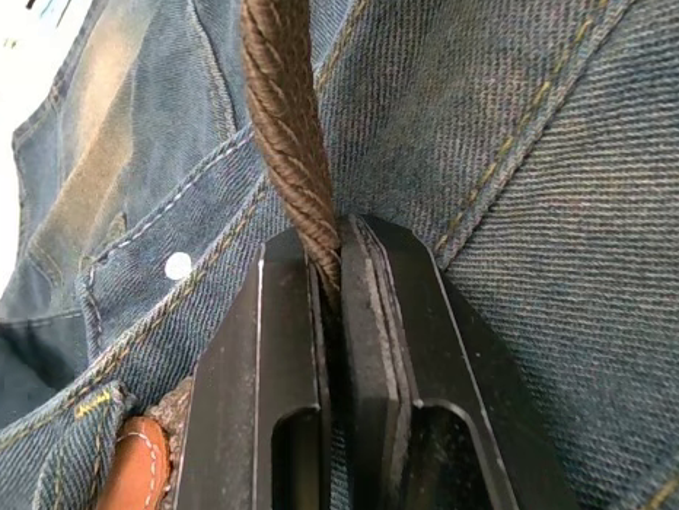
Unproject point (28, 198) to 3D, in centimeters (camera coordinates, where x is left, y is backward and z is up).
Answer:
(22.6, -39.8, 4.0)

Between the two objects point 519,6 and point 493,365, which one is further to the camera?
point 519,6

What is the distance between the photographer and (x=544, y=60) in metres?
0.09

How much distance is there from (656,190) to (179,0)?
0.700ft

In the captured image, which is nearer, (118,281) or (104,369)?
(104,369)

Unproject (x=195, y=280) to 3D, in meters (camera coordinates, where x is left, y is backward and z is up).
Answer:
(0.029, -0.112, -0.005)

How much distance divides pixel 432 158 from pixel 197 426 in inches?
2.34

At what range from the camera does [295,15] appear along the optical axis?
0.07 m

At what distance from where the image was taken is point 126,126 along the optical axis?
10.05 inches

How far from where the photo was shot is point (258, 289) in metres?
0.07

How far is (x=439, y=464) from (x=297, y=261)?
0.03 meters

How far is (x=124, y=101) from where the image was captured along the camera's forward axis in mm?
261

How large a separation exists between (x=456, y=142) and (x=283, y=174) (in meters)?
0.03

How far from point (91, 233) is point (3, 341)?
7.1cm

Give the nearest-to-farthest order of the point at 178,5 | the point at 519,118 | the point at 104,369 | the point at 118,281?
the point at 519,118, the point at 104,369, the point at 118,281, the point at 178,5

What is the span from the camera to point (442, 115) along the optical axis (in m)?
0.10

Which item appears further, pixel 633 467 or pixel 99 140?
pixel 99 140

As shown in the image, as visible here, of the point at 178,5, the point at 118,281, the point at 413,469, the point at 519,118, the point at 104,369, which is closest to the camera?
the point at 413,469

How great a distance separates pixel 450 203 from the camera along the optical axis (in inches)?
3.74

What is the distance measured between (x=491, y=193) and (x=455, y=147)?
1.0 cm

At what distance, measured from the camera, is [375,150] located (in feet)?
0.35

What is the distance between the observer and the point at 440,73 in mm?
98

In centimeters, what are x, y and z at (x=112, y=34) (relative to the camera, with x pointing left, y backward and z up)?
(13.1, -31.5, 12.8)
